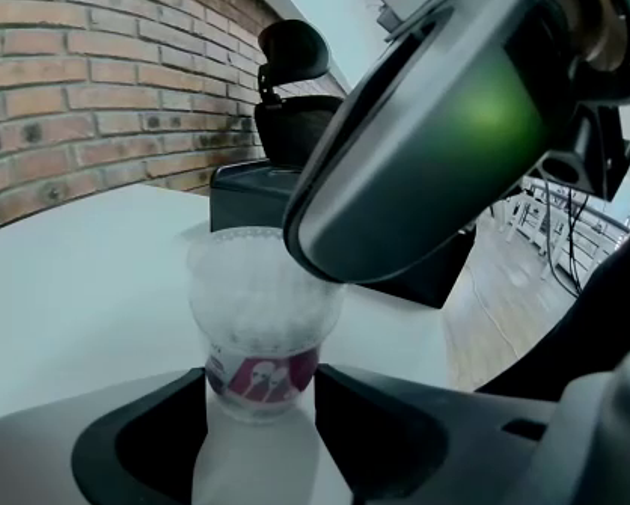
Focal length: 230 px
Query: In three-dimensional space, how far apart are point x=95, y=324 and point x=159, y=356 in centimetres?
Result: Approx. 6.0 cm
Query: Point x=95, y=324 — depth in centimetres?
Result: Approx. 10.8 cm
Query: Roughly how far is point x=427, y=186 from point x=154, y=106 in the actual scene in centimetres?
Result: Approx. 65.0 cm
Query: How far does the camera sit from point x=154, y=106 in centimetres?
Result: Approx. 41.2 cm
